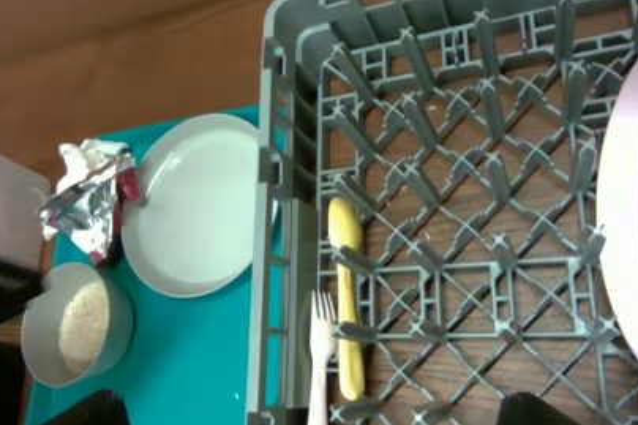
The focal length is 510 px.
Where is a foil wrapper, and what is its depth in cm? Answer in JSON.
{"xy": [82, 210], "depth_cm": 53.3}
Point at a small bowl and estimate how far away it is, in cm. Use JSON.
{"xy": [71, 277], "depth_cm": 53.4}
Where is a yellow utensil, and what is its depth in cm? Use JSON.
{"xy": [345, 226], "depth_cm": 41.2}
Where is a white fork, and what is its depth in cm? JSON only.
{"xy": [318, 411], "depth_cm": 38.8}
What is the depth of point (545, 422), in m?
0.08
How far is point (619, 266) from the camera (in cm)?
31.6
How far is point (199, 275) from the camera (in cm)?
49.8
